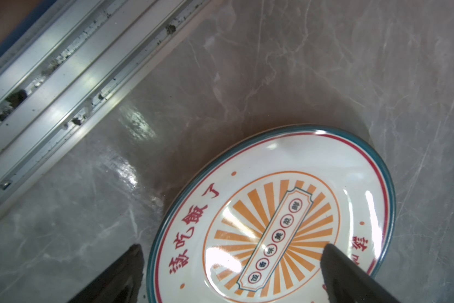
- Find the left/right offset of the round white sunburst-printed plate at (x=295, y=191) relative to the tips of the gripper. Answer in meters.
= 0.047 to the right
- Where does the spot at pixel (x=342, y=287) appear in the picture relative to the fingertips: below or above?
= Below.
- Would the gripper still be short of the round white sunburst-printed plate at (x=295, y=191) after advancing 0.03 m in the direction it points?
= Yes.
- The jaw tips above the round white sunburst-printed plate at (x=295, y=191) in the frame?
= No.
